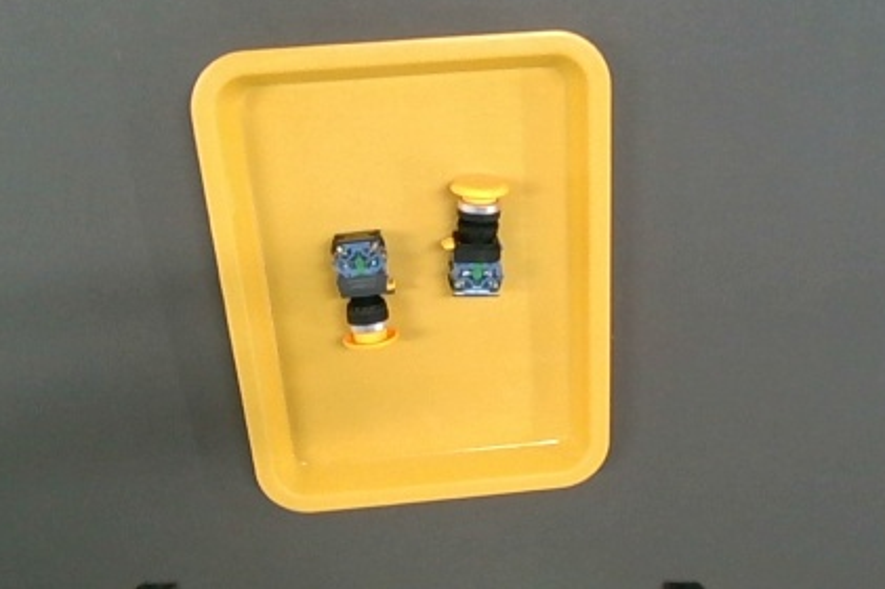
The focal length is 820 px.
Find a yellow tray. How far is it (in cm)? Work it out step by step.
Pixel: (324, 141)
Endpoints: (396, 42), (429, 500)
Apparent size = √((429 - 396)² + (500 - 42)²) = 459 px
True size ≈ 33.4 cm
Distance = focal length × true size / apparent size = 820 × 33.4 / 459 = 59.7 cm
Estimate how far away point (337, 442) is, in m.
0.628
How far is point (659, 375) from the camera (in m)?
0.630
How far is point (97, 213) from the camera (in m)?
0.552
